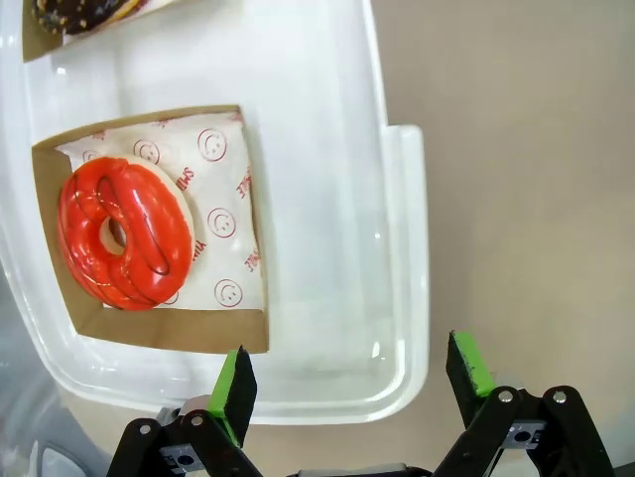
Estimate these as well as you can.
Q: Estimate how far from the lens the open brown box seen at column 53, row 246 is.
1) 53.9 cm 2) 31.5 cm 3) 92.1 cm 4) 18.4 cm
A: 4
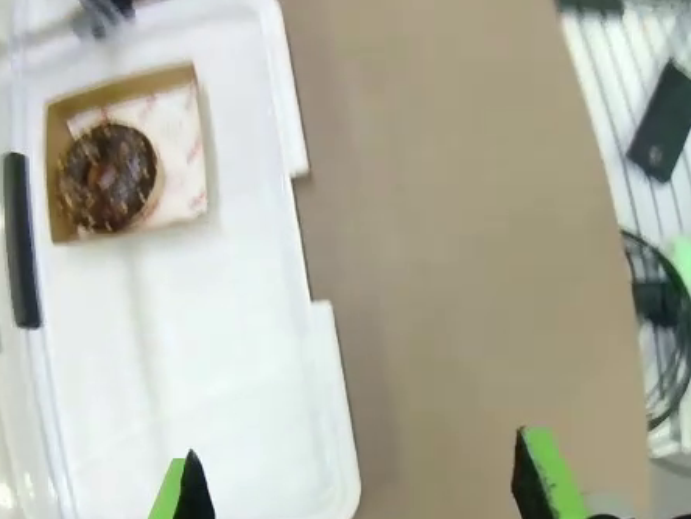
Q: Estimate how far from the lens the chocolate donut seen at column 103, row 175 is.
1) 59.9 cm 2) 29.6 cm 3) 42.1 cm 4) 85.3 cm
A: 3
